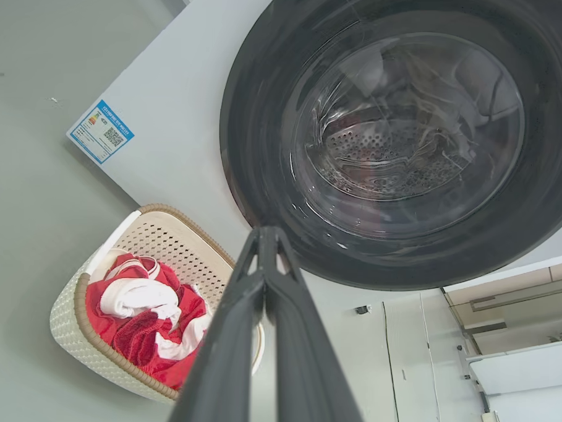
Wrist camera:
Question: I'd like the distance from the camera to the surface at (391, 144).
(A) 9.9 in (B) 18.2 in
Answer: B

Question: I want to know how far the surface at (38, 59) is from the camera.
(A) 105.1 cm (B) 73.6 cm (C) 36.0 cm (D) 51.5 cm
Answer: D

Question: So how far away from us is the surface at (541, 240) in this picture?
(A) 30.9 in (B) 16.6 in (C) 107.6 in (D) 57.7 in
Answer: B

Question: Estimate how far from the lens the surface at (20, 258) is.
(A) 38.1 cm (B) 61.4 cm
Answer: A

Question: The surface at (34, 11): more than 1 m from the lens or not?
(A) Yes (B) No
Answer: B

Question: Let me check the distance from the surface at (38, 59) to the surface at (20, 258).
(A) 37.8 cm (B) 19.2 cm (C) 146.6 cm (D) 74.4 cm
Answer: A

